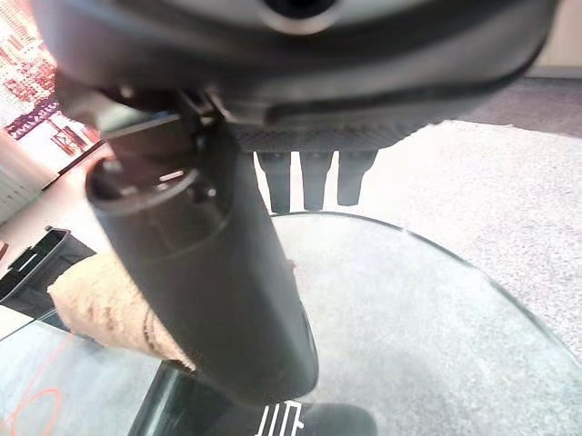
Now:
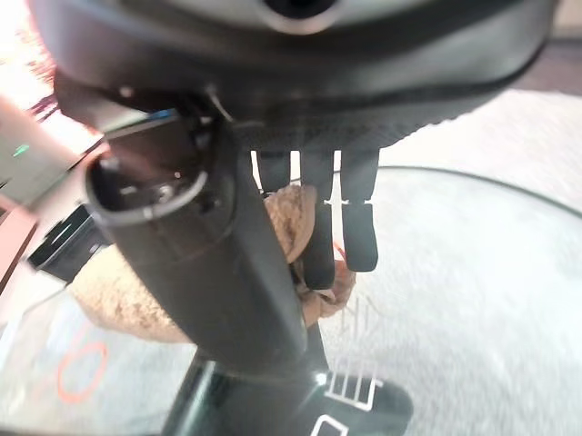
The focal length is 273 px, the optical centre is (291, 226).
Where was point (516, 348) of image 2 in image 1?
[471, 365]
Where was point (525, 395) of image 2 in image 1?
[479, 412]
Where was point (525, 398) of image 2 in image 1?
[479, 415]
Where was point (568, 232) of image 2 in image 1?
[516, 254]
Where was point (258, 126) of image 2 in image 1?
on the gripper
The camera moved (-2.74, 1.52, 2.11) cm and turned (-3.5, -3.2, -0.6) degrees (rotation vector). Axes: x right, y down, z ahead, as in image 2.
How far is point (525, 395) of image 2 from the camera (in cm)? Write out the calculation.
Match in image 1: (479, 412)
Lens distortion: small
Corrected for the turn = (479, 412) rotated by (3.5, 3.2, 0.6) degrees = (492, 397)
Disparity in x = 492 - 525 = -33 px
Pixels from centre = 492 - 291 = 201 px
Depth = (focal length × move right - pixels from centre × move ahead) / disparity = (273 × (-2.74) - 201 × 2.11) / (-33) = (-748.02 - 424.11) / (-33) = -1172.13 / (-33) = 35.5 cm
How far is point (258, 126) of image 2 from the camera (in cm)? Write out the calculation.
Match in image 1: it moves with the camera, so can't triangulate
Depth by eye ≈ 6.2 cm
